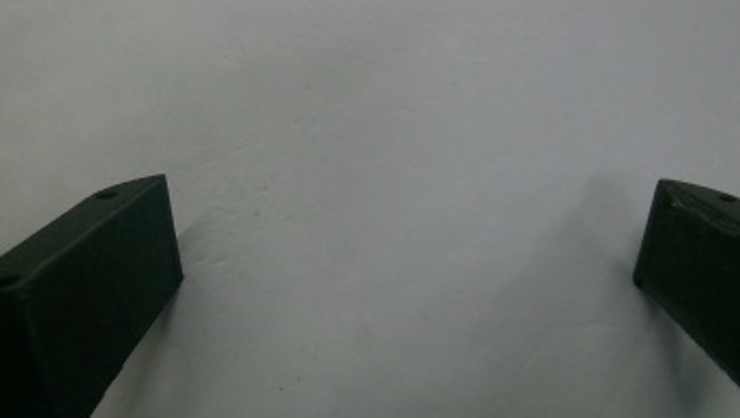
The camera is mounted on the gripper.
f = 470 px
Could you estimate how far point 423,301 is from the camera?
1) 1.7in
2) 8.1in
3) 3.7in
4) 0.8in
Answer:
3
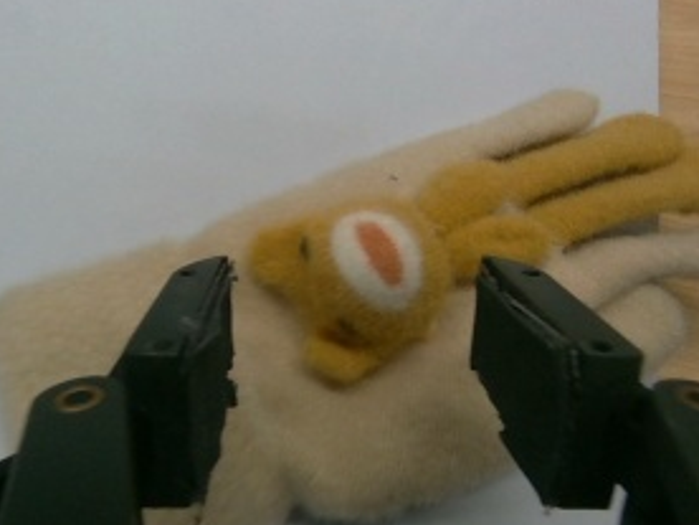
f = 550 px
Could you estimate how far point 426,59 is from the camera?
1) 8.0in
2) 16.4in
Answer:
1
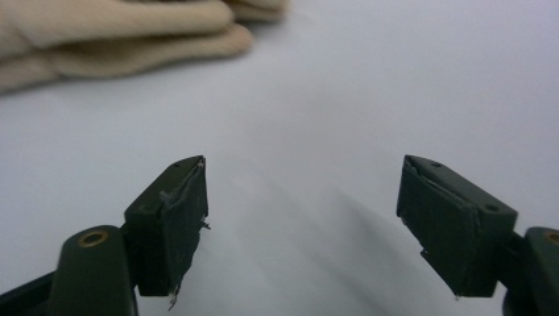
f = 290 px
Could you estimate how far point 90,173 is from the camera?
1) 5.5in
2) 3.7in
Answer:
1
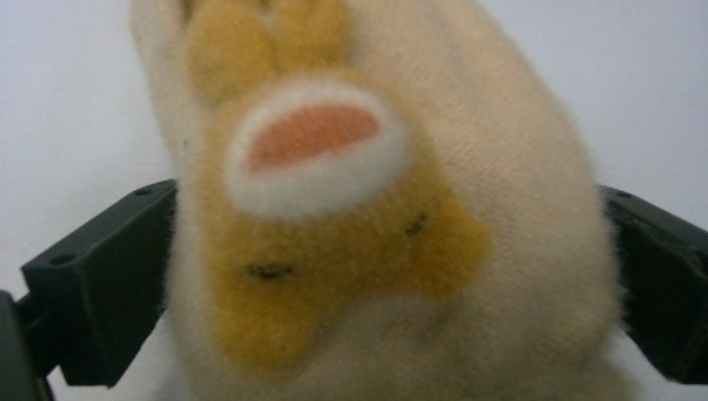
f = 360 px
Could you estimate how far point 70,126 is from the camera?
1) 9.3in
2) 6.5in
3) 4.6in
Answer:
3
